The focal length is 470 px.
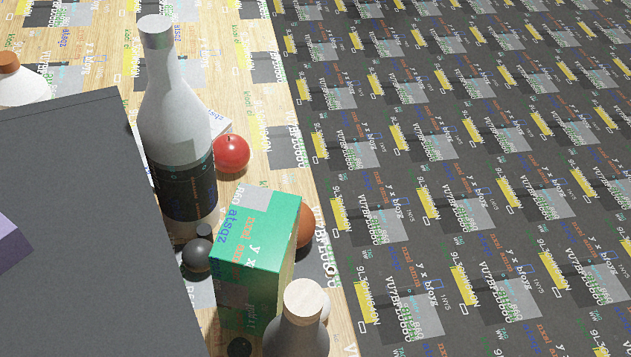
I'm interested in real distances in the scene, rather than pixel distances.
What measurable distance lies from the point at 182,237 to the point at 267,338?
26.8cm

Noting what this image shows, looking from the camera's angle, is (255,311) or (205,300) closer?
(255,311)

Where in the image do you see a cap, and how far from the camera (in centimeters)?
(205, 232), 59.7 centimeters

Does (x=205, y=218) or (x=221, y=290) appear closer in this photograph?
(x=221, y=290)

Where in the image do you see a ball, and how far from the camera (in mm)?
(196, 255), 566 mm

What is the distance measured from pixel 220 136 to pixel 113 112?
19.9cm

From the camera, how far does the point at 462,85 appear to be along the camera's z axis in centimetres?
194.0

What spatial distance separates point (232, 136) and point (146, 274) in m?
0.325

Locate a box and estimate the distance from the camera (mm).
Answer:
(254, 257), 427 mm

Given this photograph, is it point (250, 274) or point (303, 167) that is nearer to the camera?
point (250, 274)

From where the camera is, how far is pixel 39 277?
0.372 meters

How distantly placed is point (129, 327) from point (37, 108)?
0.272m

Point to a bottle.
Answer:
(175, 135)

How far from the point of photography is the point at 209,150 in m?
0.532

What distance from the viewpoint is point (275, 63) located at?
34.51 inches

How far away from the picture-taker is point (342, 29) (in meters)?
2.119

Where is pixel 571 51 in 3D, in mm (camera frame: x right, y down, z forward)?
(1190, -590, 2176)

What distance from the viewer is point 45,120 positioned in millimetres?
478

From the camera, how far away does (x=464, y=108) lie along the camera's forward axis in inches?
72.89

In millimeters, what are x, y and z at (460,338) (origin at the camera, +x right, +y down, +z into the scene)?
(388, 430, 1252)

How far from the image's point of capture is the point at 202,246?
0.572 metres
